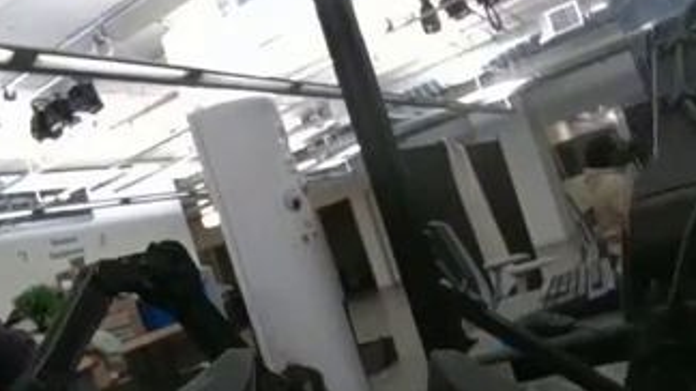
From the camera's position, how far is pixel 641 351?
0.335 metres

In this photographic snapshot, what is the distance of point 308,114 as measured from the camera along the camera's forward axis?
491.6 centimetres

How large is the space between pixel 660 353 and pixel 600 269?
1.147 metres

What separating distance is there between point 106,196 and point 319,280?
1810mm

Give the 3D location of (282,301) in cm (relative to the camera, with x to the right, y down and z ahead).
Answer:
(-41.3, 66.1, 427.9)

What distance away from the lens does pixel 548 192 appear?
4894mm

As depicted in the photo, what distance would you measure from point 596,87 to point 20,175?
13.203 feet

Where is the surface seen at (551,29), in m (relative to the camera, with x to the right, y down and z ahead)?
(1.361, -1.121, 5.038)

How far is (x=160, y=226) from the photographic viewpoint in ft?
16.836

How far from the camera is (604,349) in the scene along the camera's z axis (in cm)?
108.5

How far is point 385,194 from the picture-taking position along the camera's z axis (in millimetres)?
810

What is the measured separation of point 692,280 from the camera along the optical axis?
37.5 centimetres

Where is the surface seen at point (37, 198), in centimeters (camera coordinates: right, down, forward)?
(-222.9, 2.1, 482.0)

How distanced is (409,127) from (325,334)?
1.613 metres

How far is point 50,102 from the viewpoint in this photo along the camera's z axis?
4674 mm

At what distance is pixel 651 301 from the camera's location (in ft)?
1.236

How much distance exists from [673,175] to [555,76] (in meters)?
4.786
